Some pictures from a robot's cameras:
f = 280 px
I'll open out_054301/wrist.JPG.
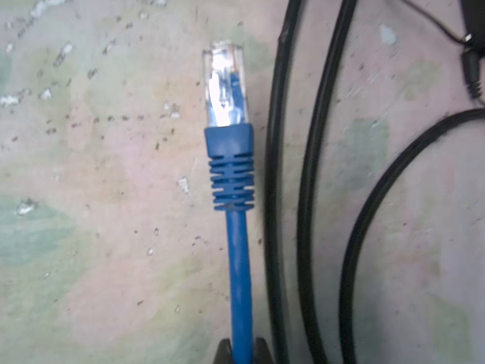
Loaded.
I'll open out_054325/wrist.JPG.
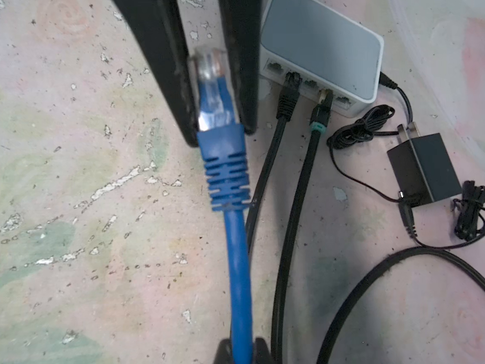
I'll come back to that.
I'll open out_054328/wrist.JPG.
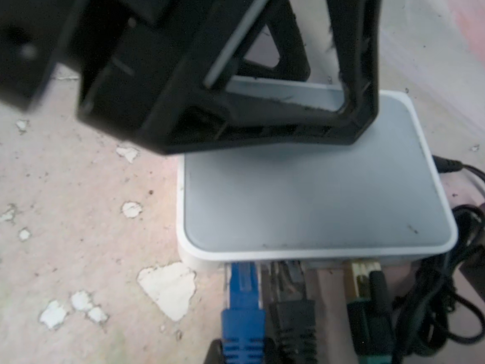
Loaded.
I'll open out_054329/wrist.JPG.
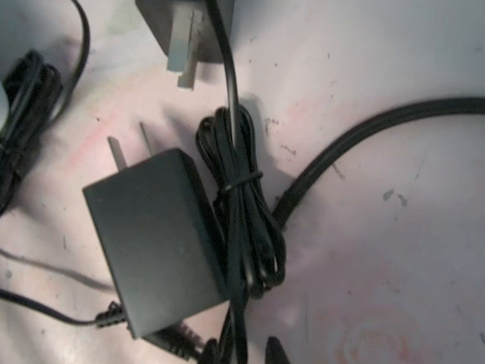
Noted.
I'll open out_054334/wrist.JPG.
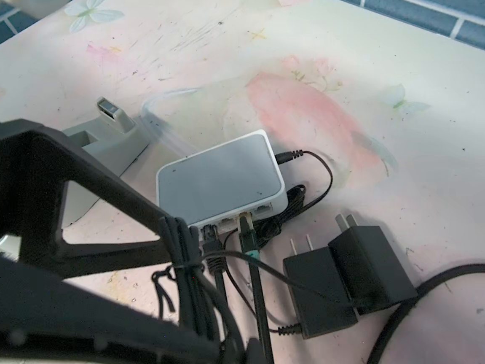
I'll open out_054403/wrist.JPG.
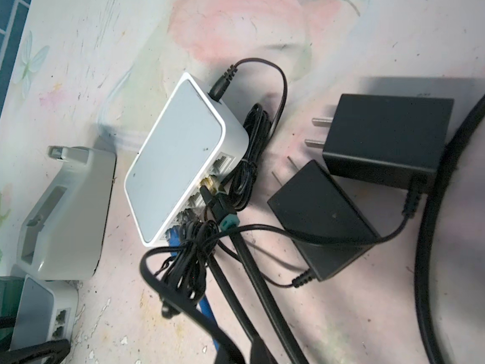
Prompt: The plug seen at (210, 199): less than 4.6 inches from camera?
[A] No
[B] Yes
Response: [A]

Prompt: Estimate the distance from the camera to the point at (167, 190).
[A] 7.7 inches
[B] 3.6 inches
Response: [A]

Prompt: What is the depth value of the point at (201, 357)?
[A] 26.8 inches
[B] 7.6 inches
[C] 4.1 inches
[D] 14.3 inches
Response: [B]

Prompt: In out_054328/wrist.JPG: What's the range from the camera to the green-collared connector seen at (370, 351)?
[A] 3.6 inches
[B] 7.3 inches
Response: [A]

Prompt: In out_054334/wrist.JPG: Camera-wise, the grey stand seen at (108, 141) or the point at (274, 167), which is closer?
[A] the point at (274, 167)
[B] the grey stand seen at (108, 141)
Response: [A]

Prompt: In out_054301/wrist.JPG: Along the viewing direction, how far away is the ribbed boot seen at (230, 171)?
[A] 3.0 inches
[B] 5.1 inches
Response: [A]

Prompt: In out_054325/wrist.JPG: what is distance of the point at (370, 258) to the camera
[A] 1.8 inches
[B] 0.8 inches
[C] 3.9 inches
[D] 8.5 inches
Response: [D]

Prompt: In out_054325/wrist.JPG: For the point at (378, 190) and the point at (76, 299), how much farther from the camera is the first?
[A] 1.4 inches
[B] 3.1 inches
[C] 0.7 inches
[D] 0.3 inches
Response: [B]

